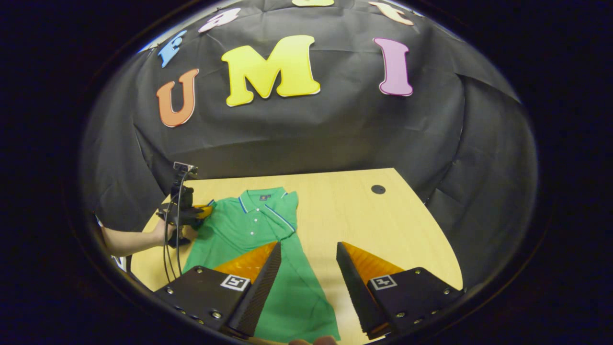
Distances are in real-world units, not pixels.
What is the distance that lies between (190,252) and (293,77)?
0.711 metres

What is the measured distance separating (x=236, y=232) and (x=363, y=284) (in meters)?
0.394

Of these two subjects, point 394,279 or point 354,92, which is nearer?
point 394,279

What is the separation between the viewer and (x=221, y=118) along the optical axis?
494 mm

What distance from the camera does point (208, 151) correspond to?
0.569m

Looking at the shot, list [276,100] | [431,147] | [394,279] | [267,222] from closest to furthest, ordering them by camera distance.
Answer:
1. [394,279]
2. [267,222]
3. [276,100]
4. [431,147]

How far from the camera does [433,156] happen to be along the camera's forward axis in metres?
0.541

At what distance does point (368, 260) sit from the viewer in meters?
0.100

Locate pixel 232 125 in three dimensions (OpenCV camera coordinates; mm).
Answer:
(-296, -229, 513)

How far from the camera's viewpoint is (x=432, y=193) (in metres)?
0.676

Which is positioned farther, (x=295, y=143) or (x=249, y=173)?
(x=249, y=173)

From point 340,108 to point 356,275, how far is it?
530 millimetres

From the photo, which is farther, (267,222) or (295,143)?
(295,143)

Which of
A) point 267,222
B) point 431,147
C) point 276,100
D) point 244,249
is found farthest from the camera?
point 431,147

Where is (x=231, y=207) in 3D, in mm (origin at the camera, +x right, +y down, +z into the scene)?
(-264, 120, 474)

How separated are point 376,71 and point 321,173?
20.19 inches

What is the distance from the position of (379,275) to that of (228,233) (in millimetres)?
404

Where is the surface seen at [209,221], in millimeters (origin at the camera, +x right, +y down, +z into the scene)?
(-327, 167, 410)

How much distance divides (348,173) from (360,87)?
38.5 cm

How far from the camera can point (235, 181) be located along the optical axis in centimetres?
61.7

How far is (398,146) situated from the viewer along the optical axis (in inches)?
21.45

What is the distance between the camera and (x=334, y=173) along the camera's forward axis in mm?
619

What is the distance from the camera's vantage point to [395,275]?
65 millimetres
